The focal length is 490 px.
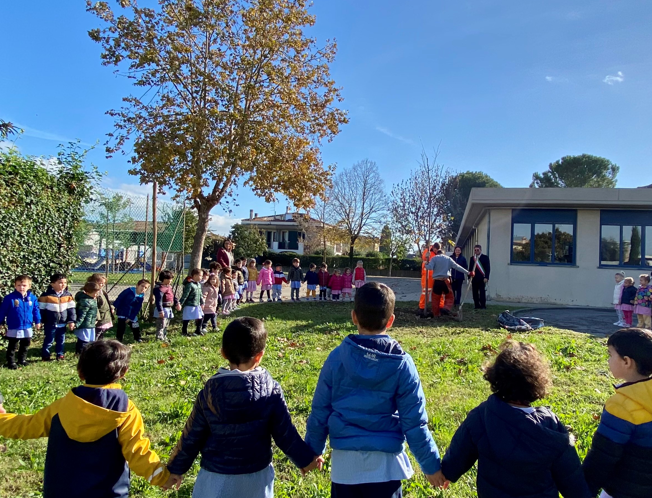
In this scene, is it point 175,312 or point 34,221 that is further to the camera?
point 175,312

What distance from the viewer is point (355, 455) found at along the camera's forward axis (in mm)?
2334

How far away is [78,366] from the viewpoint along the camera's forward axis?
2336 mm

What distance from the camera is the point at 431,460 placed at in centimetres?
227

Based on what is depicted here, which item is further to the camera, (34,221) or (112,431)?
(34,221)

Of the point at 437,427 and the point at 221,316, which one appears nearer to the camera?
the point at 437,427

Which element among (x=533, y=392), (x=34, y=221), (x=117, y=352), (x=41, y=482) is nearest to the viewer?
(x=533, y=392)

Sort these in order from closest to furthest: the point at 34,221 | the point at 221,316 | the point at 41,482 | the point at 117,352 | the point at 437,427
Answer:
1. the point at 117,352
2. the point at 41,482
3. the point at 437,427
4. the point at 34,221
5. the point at 221,316

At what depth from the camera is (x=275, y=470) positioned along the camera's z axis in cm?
396

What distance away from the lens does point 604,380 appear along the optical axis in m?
6.46

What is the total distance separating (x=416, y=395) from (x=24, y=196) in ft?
32.3

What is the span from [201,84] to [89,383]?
13678 millimetres

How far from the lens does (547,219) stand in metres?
16.9

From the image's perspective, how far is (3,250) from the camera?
9186 millimetres

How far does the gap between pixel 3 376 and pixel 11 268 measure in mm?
2851

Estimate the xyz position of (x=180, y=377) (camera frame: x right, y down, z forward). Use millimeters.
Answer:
(-1938, 1749, 6863)

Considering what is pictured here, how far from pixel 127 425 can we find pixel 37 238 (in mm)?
9038

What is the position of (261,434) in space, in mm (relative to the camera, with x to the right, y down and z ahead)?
(-300, 892, 2396)

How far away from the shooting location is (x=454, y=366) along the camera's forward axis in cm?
717

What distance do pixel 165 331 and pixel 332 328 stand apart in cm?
354

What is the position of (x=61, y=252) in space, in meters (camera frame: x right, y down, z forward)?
(-5.44, 0.07, 10.72)

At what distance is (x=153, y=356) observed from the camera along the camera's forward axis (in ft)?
28.1

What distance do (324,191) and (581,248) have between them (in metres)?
9.19
